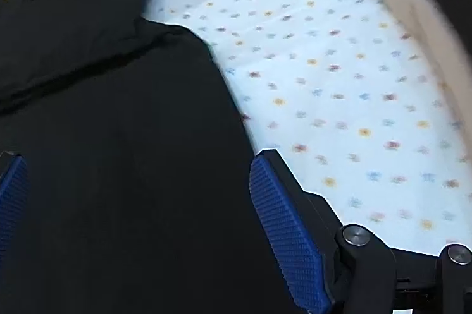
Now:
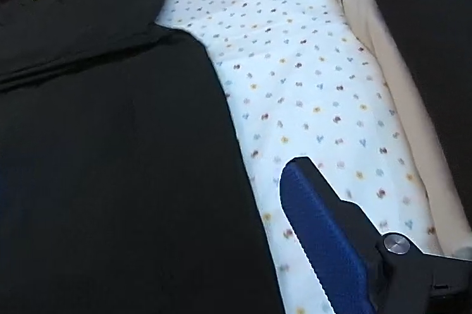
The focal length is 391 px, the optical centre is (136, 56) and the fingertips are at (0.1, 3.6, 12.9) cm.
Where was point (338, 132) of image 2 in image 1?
[397, 165]
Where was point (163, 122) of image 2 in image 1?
[166, 166]
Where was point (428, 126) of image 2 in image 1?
out of view
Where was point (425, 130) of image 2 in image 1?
out of view
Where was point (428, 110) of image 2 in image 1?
out of view
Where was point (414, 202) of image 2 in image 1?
out of view
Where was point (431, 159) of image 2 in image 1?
out of view
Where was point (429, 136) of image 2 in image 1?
out of view
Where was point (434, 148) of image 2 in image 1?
out of view
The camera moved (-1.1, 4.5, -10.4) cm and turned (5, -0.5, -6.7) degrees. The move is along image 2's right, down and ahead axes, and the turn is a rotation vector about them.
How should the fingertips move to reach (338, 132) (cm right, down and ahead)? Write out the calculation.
Match in image 1: (397, 165)
Lens distortion: too large to triangulate
Estimated depth ~ 31.3 cm
Right of the camera ~ 18.1 cm
Down from the camera ~ 6.9 cm
Offset = (right, down, depth) - fingertips = (18.1, 6.9, 31.3) - (0.1, 3.6, 12.9) = (18.0, 3.3, 18.4) cm
Would closing now pinch that exact spot? no
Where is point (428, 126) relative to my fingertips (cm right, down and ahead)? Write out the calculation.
Match in image 1: out of view, so can't triangulate
Estimated depth ~ 25.0 cm
Right of the camera ~ 23.8 cm
Down from the camera ~ 5.7 cm
Offset = (right, down, depth) - fingertips = (23.8, 5.7, 25.0) - (0.1, 3.6, 12.9) = (23.7, 2.1, 12.1) cm
Would closing now pinch that exact spot? no
